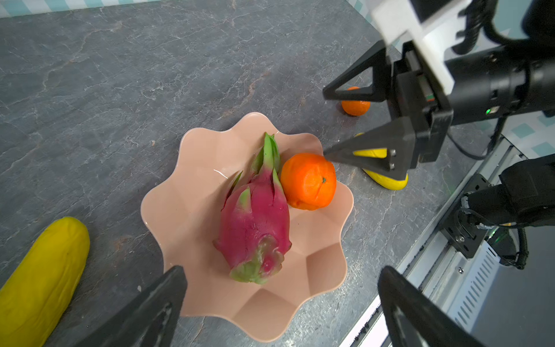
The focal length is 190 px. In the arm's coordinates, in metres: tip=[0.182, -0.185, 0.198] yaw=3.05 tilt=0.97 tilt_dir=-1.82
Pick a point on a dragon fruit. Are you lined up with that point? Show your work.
Dragon fruit: at (253, 243)
Going straight down, the gripper lands at: (253, 278)
Gap right in the picture ≈ -0.004 m
Gap up in the picture ≈ 0.029 m
Picture right, in the arm's axes = (cos(yaw), sin(yaw)) = (cos(3.05), sin(3.05)) = (-0.996, 0.091)
Picture up, in the arm's axes = (-sin(yaw), cos(yaw)) = (-0.091, -0.996)
Move = gap right × picture right + gap up × picture up = -0.004 × (-0.996, 0.091) + 0.029 × (-0.091, -0.996) = (0.001, -0.029) m
Goal = tip + move = (0.182, -0.185) + (0.001, -0.029) = (0.183, -0.214) m
Length of the move = √(0.001² + (-0.029)²) = 0.029 m
Lined up (within 0.02 m)? 0.029 ≥ 0.02, so no
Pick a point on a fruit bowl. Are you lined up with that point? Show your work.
Fruit bowl: at (182, 205)
Going straight down, the gripper lands at: (253, 278)
Gap right in the picture ≈ -0.089 m
Gap up in the picture ≈ 0.077 m
Picture right, in the arm's axes = (cos(yaw), sin(yaw)) = (cos(3.05), sin(3.05)) = (-0.996, 0.091)
Picture up, in the arm's axes = (-sin(yaw), cos(yaw)) = (-0.091, -0.996)
Move = gap right × picture right + gap up × picture up = -0.089 × (-0.996, 0.091) + 0.077 × (-0.091, -0.996) = (0.082, -0.085) m
Goal = tip + move = (0.182, -0.185) + (0.082, -0.085) = (0.264, -0.270) m
Length of the move = √(0.082² + (-0.085)²) = 0.118 m
Lined up (within 0.02 m)? 0.118 ≥ 0.02, so no
